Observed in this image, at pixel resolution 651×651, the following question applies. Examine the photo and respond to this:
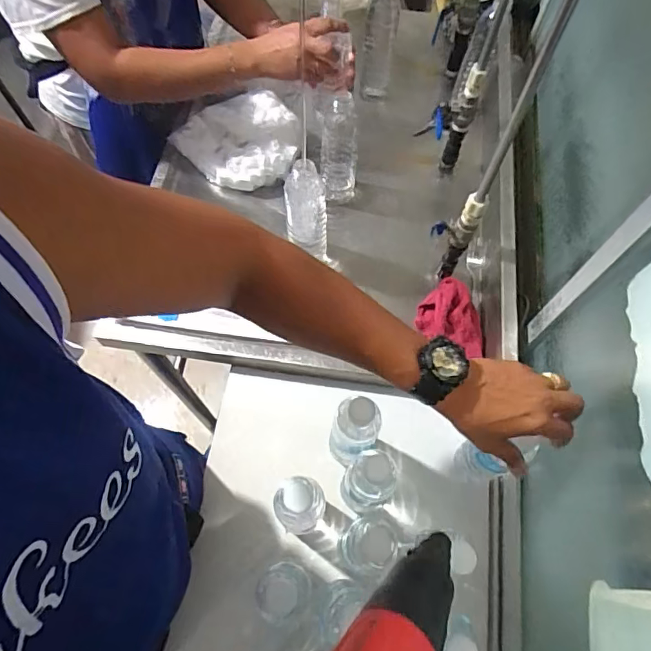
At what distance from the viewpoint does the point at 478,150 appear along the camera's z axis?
943 mm

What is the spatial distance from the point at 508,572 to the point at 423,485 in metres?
0.15

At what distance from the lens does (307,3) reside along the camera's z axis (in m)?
1.07

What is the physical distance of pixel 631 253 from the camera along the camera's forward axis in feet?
1.55

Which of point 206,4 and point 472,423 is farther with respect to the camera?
point 206,4

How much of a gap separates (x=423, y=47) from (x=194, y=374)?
1.11m

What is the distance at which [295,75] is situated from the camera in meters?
0.73

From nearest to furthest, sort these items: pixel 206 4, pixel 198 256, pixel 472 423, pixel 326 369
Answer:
pixel 198 256, pixel 472 423, pixel 326 369, pixel 206 4

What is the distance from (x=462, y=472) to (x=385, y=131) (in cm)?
63.7

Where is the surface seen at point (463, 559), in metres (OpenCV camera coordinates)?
(0.139, 0.236, 0.489)

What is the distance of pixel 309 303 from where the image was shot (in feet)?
1.45

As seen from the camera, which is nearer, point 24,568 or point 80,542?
point 24,568

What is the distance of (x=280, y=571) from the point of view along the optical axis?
1.671 feet

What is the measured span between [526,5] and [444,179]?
51.7cm

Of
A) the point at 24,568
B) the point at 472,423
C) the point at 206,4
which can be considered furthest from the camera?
the point at 206,4

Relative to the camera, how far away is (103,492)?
1.016ft

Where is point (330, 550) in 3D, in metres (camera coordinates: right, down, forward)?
(0.008, 0.309, 0.666)

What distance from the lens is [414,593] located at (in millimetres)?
362

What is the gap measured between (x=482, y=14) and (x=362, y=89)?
0.24 meters

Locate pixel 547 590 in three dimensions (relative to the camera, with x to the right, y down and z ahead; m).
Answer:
(0.292, 0.348, 0.639)

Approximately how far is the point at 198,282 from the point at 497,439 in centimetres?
33.7

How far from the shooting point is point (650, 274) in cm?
44.0

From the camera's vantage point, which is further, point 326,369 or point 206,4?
point 206,4
